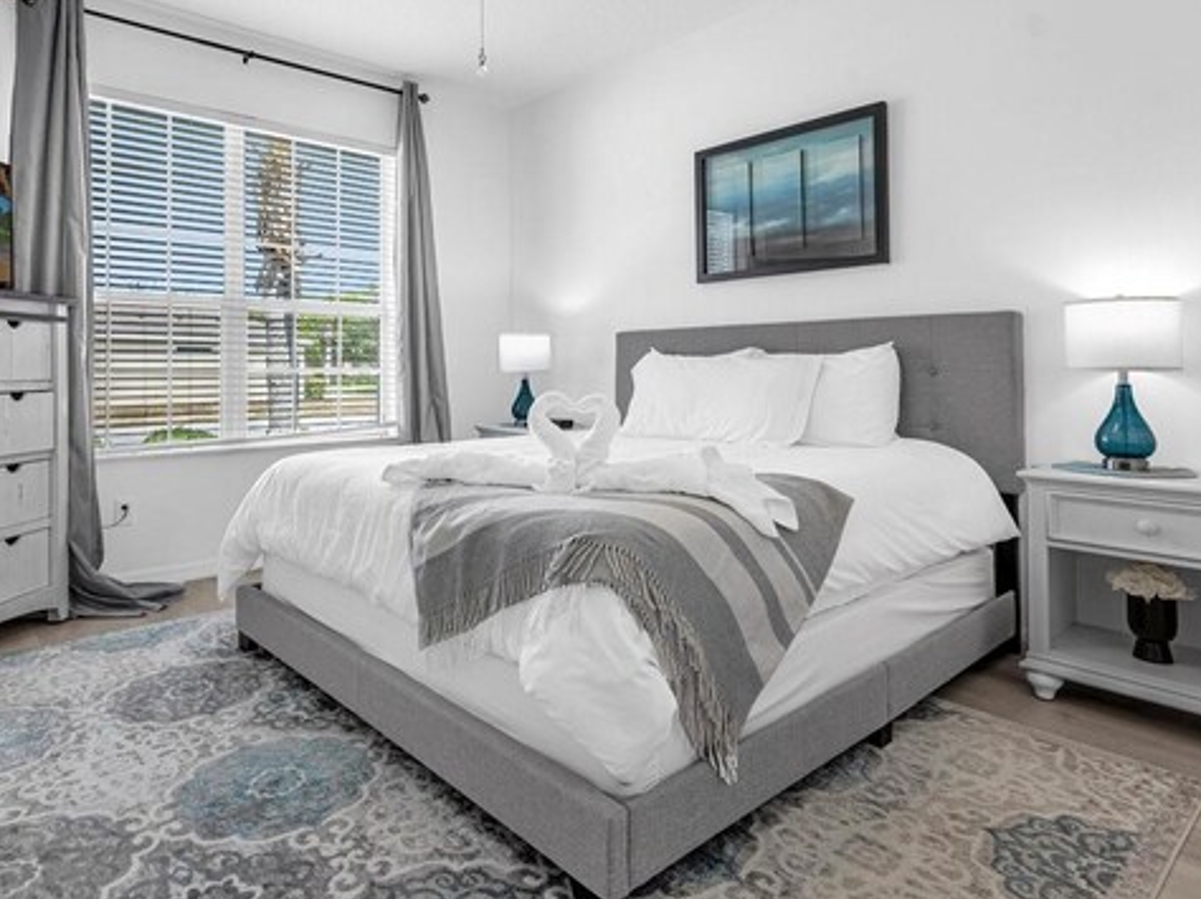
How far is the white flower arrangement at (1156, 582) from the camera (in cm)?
232.4
